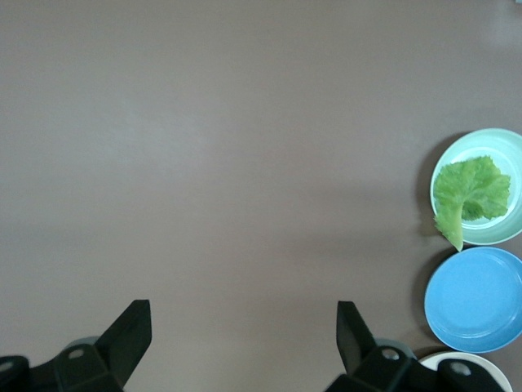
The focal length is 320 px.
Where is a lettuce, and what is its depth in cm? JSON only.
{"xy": [470, 188], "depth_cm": 54.4}
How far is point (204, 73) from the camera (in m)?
0.54
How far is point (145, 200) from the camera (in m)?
0.56
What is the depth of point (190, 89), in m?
0.54
